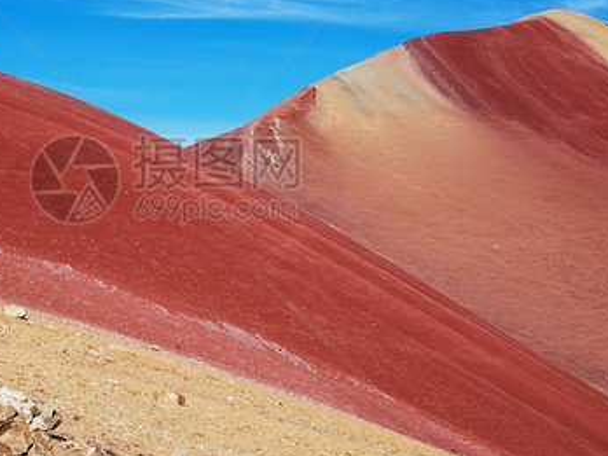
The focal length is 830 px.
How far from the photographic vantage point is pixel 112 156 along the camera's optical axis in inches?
937

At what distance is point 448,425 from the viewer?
58.6 ft

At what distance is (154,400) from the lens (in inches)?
458

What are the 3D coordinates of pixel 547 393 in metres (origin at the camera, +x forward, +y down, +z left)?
(23.24, 4.25, -6.15)

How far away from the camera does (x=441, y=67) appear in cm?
4968

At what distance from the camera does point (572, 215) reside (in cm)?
3960

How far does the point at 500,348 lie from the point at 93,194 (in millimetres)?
12567

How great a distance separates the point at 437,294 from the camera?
30226 millimetres

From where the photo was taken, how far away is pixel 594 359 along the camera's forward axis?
32946 millimetres

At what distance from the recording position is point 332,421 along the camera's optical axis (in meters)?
14.7

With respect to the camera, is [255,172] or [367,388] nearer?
[367,388]

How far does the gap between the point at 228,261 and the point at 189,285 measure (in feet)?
6.80

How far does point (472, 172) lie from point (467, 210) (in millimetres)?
3172

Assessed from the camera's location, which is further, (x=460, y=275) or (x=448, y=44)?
(x=448, y=44)

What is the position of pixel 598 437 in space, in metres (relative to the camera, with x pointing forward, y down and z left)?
(21.77, 4.98, -6.89)

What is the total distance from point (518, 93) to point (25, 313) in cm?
3888

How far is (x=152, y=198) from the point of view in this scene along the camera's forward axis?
2249cm

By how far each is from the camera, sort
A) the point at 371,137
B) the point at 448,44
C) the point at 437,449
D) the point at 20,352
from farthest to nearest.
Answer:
the point at 448,44 > the point at 371,137 > the point at 437,449 > the point at 20,352

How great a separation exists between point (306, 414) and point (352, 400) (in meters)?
2.43

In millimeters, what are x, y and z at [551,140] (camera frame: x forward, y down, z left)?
(45114, -4548, -12359)

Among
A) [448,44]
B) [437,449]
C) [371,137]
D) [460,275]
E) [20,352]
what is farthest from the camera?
[448,44]

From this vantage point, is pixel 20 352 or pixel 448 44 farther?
pixel 448 44

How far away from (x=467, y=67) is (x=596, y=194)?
12257 mm
